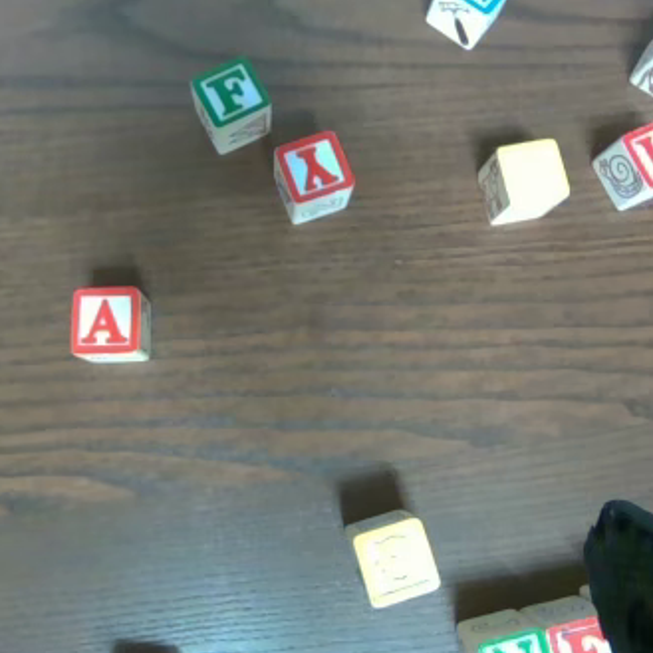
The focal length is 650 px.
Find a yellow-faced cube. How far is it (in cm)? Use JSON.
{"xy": [393, 560], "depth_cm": 27.1}
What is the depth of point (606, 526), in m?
0.088
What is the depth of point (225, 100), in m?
0.311
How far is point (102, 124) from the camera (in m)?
0.341
